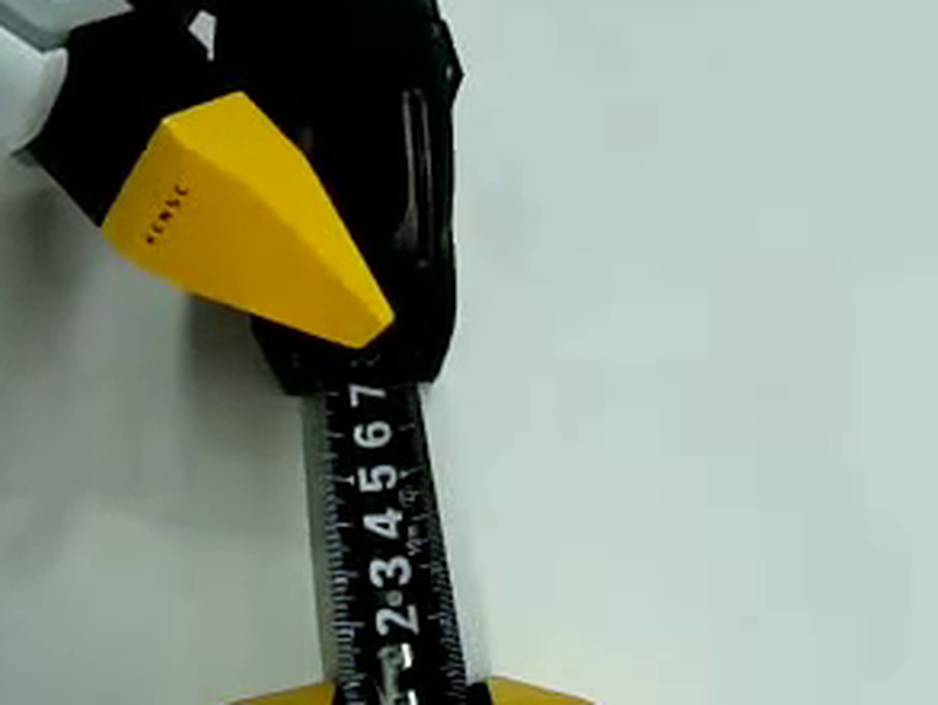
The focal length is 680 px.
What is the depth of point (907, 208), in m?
0.206
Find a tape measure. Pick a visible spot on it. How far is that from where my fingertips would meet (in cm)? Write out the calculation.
Where the fingertips would meet: at (433, 658), depth ≈ 12.5 cm
Tape measure: at (397, 661), depth ≈ 10.9 cm
Forward = object depth − fingertip depth = 10.9 − 12.5 = -1.6 cm
Right of the fingertips ≈ -0.7 cm
Down from the fingertips ≈ -0.7 cm
Distance = √(forward² + right² + down²) = √((-1.6)² + (-0.7)² + (-0.7)²) = 1.9 cm
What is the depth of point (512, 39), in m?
0.244
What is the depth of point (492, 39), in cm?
24.4
